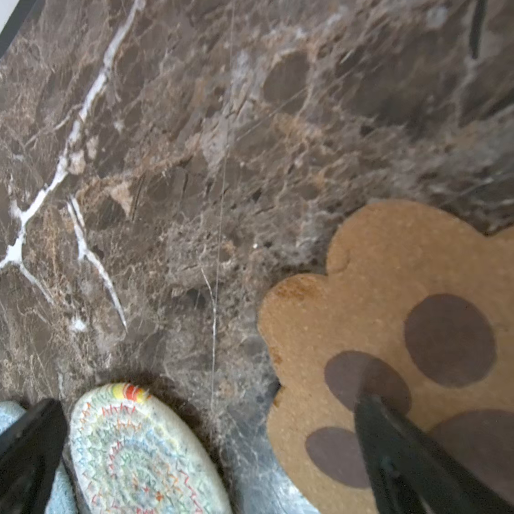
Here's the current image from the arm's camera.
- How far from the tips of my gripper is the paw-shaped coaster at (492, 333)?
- 0.080 meters
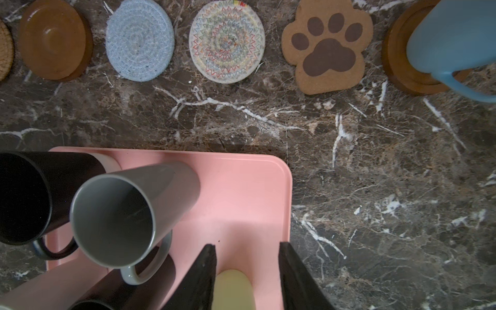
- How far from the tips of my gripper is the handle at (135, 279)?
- 0.149 meters
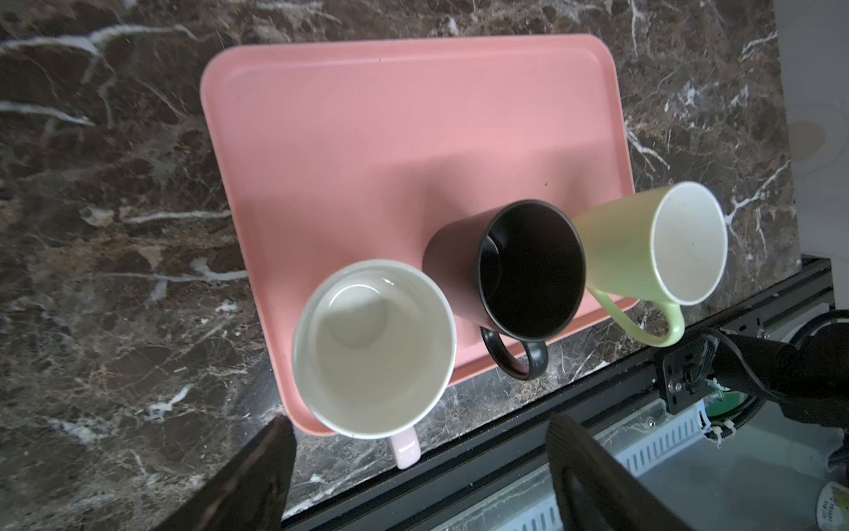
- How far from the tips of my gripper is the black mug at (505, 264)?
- 0.199 meters
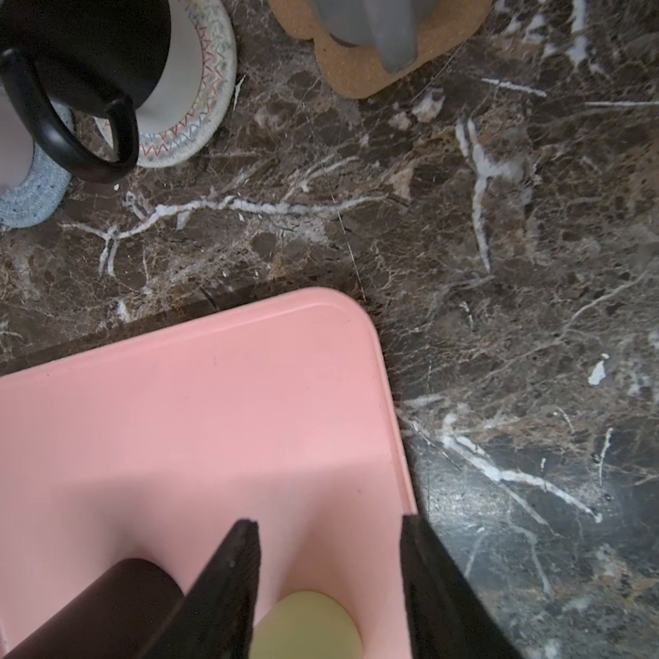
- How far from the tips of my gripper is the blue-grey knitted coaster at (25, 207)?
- 0.303 meters
